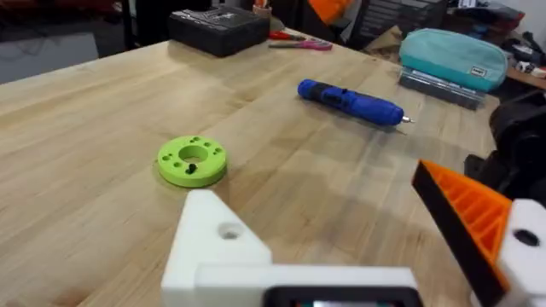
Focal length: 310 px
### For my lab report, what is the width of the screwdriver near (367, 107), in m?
I'd put it at 0.044 meters.

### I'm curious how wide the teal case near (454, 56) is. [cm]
Around 11.2 centimeters across.

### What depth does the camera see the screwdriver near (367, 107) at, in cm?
Around 57.3 centimeters.

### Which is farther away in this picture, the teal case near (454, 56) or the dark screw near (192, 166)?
The teal case is more distant.

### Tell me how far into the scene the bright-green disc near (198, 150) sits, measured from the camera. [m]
Its depth is about 0.423 meters.

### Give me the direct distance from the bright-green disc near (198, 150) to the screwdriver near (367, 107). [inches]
About 12.8 inches apart.

